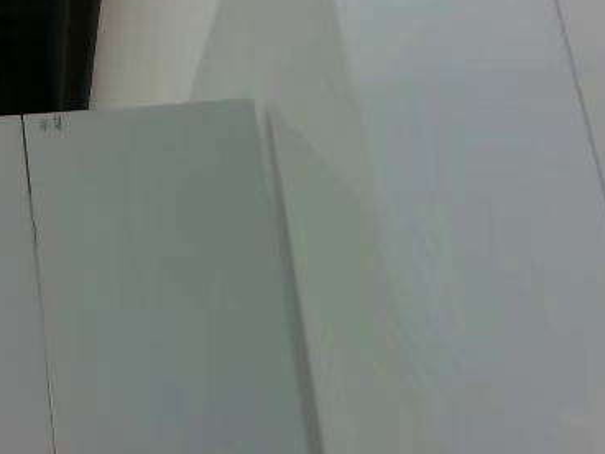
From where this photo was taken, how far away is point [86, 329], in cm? About 142.7 centimeters.
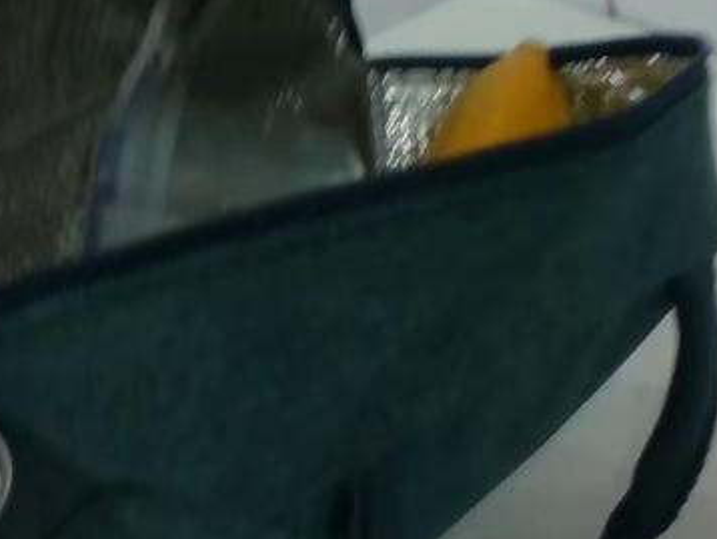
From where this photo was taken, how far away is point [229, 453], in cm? About 23.7 centimeters.
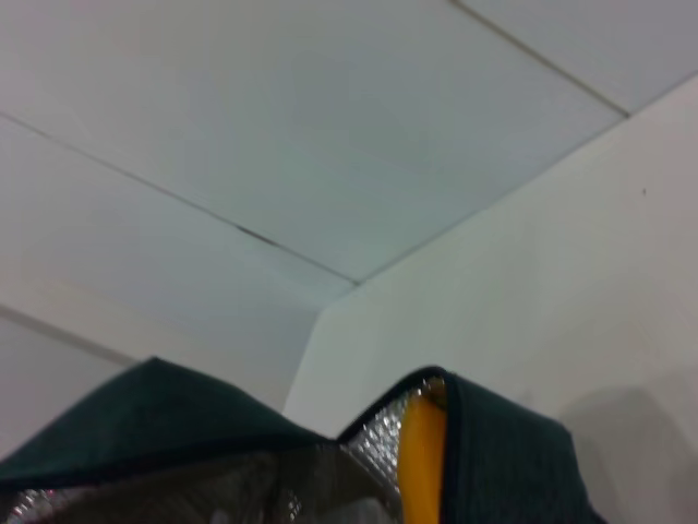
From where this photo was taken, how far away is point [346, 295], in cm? About 76.7 centimeters.
